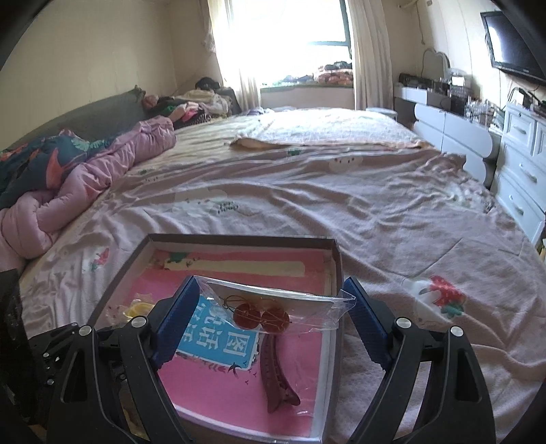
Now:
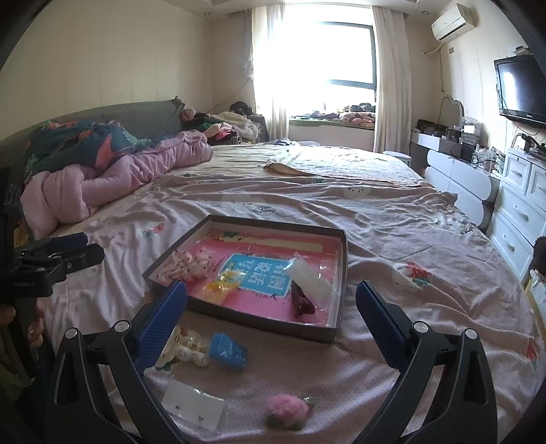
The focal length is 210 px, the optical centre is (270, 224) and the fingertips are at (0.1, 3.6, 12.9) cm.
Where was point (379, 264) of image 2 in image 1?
[394, 297]
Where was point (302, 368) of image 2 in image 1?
out of view
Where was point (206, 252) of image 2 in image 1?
[147, 292]
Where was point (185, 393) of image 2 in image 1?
out of view
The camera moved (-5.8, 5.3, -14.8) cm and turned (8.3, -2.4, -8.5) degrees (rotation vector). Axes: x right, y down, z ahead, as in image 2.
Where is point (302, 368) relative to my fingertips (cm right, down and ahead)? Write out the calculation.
Match in image 1: out of view, so can't triangulate
Estimated depth ~ 19.2 cm
Right of the camera ~ 3.5 cm
Down from the camera ~ 16.0 cm
Offset = (right, down, depth) - fingertips = (3.5, 16.0, 19.2) - (0.1, 3.6, 12.9) = (3.4, 12.4, 6.3) cm
Between the fingers? no
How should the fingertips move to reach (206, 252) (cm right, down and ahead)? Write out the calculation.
Match in image 1: (147, 292)
Lens distortion: too large to triangulate
Estimated depth ~ 36.0 cm
Right of the camera ~ -11.5 cm
Down from the camera ~ 5.0 cm
Offset = (right, down, depth) - fingertips = (-11.5, 5.0, 36.0) - (0.1, 3.6, 12.9) = (-11.6, 1.4, 23.1) cm
Between the fingers? no
